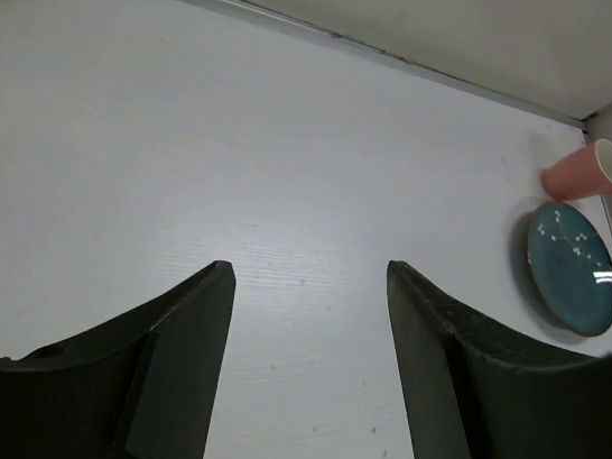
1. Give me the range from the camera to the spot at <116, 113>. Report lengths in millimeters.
About 445 millimeters
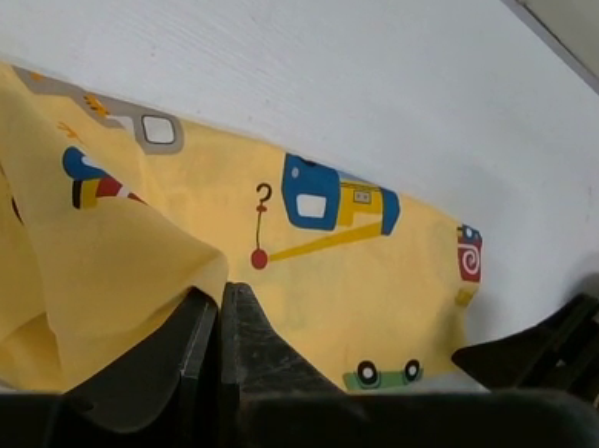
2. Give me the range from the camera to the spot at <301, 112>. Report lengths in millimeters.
About 432 millimeters
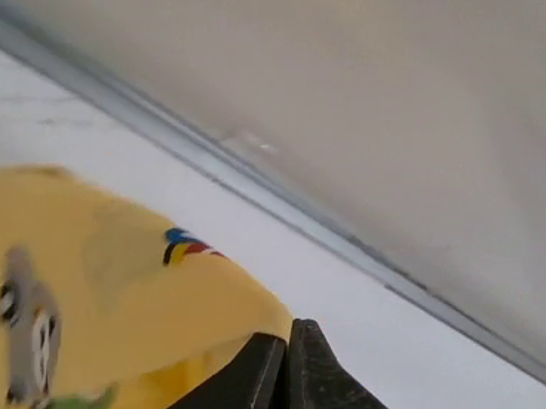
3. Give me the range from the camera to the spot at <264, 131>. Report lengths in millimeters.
About 519 millimeters
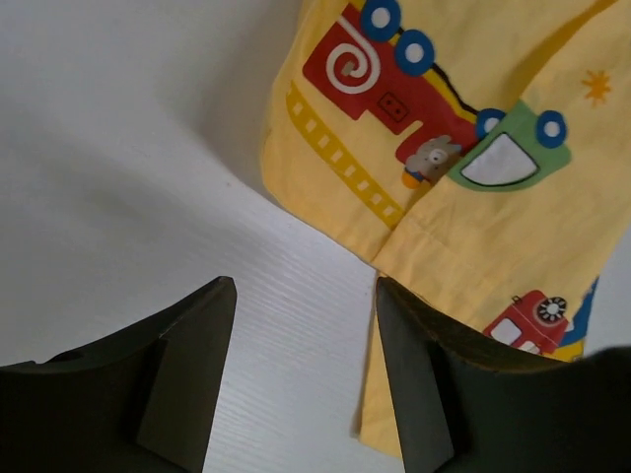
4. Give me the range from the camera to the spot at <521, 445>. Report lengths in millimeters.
About 50 millimeters
